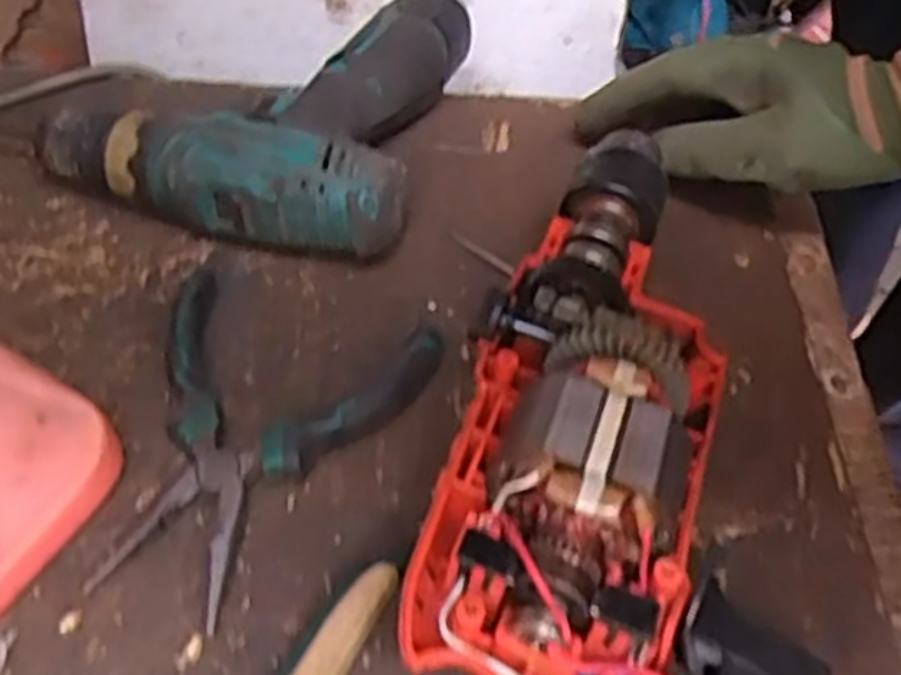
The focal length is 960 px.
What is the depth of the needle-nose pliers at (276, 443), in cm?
36.0
